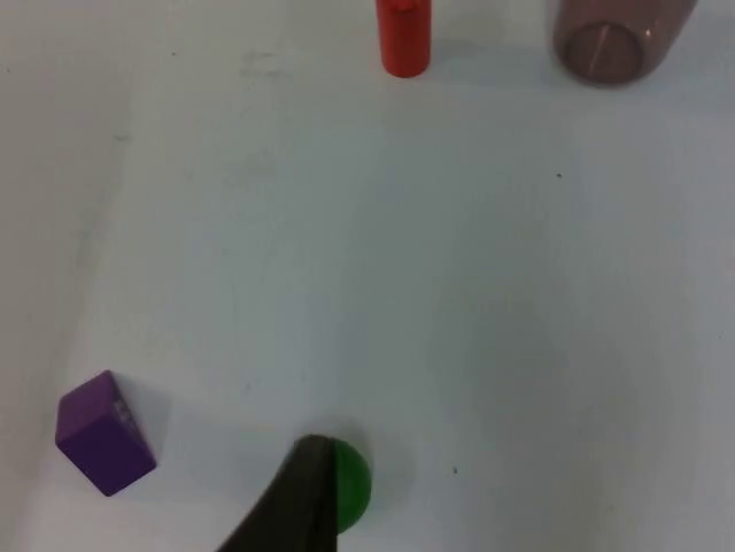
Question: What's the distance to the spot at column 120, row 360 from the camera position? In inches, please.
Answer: 14.6 inches.

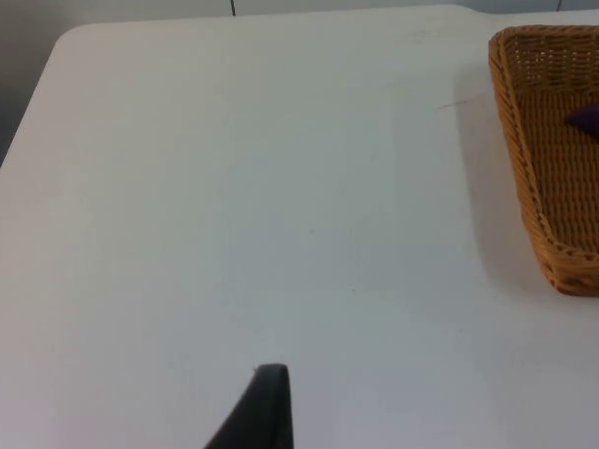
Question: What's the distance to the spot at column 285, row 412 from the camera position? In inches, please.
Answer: 5.3 inches.

